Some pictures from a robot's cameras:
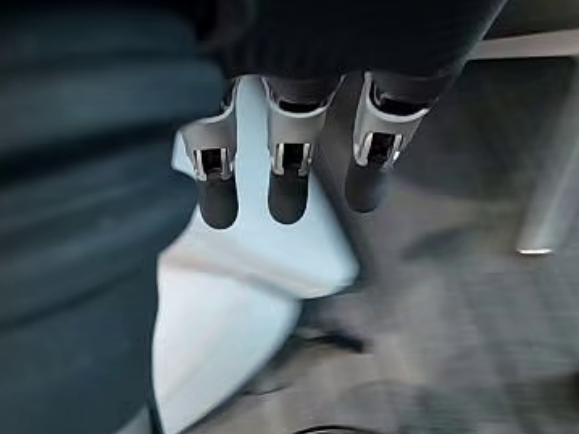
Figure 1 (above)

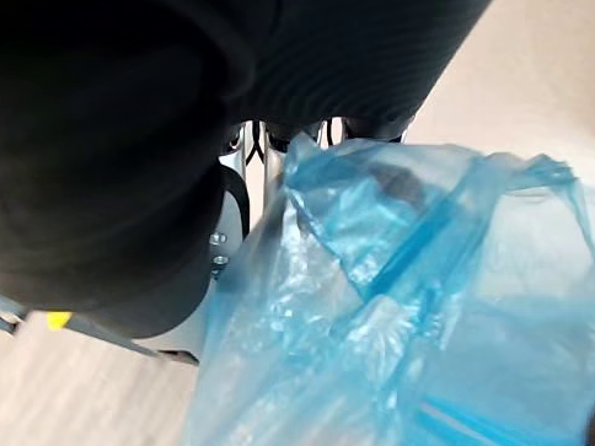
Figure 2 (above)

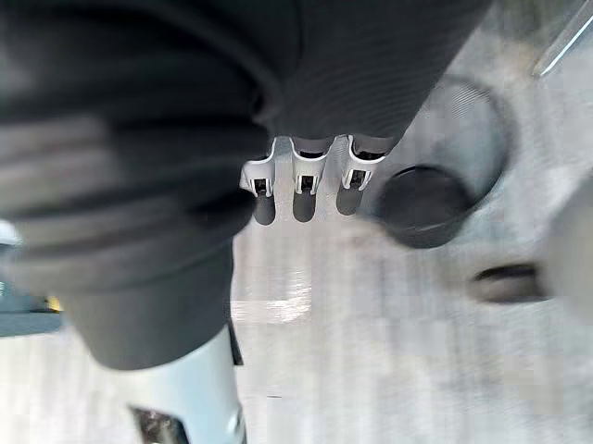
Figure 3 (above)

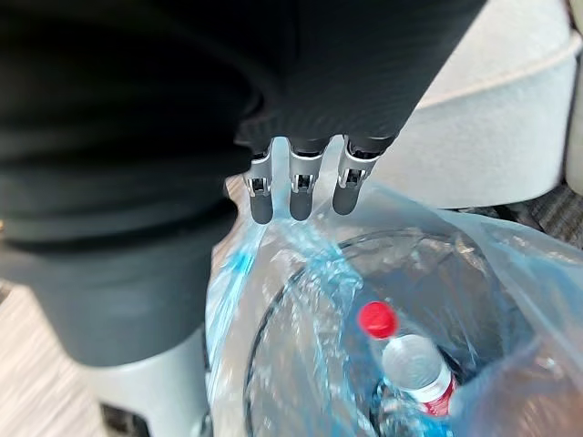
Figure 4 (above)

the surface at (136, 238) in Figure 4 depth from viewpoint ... 5.3 cm
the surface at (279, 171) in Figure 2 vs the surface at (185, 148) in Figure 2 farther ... the surface at (279, 171) in Figure 2
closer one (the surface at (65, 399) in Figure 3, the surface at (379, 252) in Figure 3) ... the surface at (379, 252) in Figure 3
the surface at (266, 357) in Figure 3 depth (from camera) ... 69.2 cm
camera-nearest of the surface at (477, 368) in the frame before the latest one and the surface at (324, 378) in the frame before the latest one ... the surface at (477, 368) in the frame before the latest one
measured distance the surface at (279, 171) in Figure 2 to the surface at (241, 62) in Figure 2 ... 6.5 cm
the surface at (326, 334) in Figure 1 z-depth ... 67.0 cm
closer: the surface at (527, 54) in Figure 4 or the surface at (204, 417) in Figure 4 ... the surface at (204, 417) in Figure 4
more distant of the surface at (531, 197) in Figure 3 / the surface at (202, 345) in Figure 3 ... the surface at (531, 197) in Figure 3
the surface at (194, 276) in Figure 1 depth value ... 44.2 cm
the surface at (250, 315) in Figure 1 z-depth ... 49.9 cm
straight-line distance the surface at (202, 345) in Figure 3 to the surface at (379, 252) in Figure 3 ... 57.9 cm
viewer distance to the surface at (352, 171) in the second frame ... 11.3 cm
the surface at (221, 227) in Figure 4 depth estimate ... 6.3 cm
